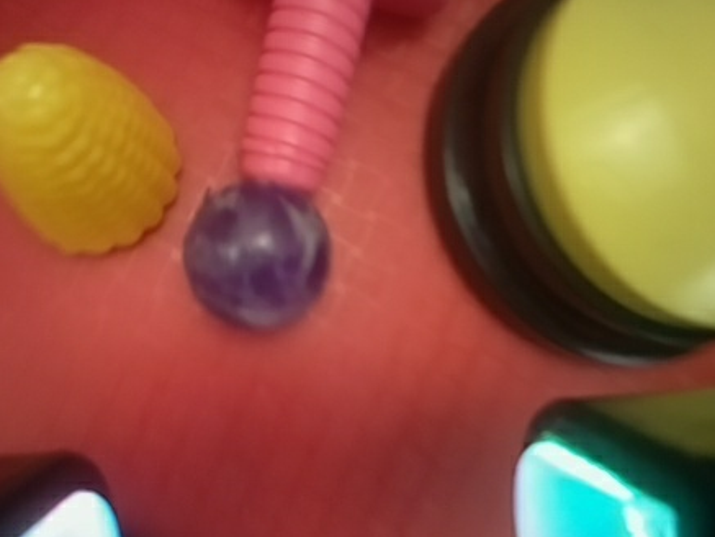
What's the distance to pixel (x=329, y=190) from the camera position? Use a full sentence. Along the camera's viewing axis, pixel (x=329, y=190) is 0.114 meters out.
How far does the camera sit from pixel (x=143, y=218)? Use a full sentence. The camera depth at pixel (x=143, y=218) is 0.098 meters.
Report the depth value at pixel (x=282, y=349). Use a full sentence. The estimated depth of pixel (x=282, y=349) from the camera is 0.110 meters.
